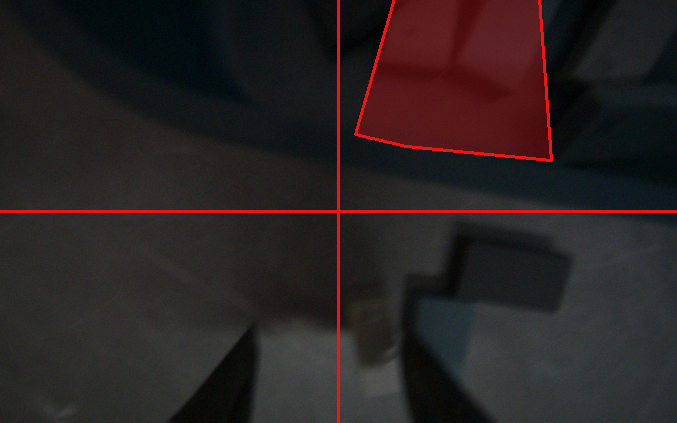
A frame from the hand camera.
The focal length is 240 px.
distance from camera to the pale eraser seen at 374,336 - 0.10 m
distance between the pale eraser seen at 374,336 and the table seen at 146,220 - 0.11 m
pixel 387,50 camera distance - 0.08 m
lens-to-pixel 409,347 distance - 0.09 m
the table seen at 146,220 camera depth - 0.11 m
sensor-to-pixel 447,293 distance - 0.10 m
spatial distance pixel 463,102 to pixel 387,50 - 0.04 m
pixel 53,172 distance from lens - 0.10 m
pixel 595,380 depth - 0.12 m
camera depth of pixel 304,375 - 0.12 m
